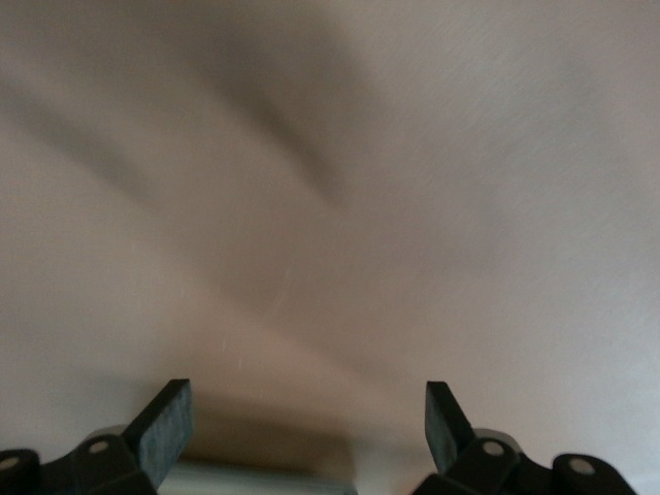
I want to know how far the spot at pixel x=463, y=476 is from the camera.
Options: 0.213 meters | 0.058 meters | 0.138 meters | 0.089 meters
0.089 meters
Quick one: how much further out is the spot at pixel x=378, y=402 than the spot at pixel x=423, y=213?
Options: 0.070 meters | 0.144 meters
0.144 meters
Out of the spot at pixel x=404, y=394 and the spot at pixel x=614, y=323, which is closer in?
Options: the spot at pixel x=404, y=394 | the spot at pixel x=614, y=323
the spot at pixel x=614, y=323
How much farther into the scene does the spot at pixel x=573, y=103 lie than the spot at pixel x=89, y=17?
0.025 meters.
